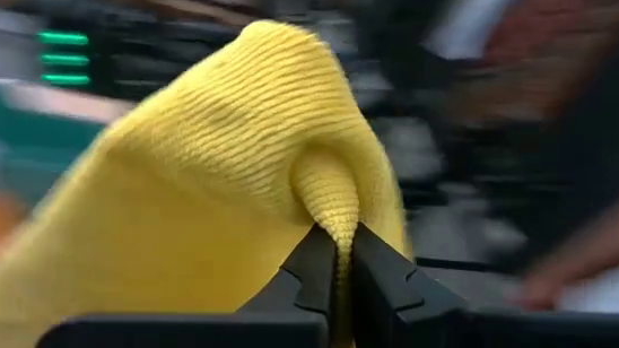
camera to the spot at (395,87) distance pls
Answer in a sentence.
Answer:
The spot at (395,87) is at a depth of 74.5 centimeters.
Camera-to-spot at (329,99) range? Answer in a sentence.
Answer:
The picture puts the spot at (329,99) at a depth of 9.9 centimeters.
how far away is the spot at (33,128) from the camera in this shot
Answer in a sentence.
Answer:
The distance between the lens and the spot at (33,128) is 61.2 centimeters.
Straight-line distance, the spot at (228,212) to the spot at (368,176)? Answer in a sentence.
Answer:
The vector from the spot at (228,212) to the spot at (368,176) has a length of 4.6 centimeters.
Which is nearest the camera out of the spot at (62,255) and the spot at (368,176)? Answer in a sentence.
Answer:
Checking the spot at (62,255) against the spot at (368,176), the one with less depth is the spot at (368,176).
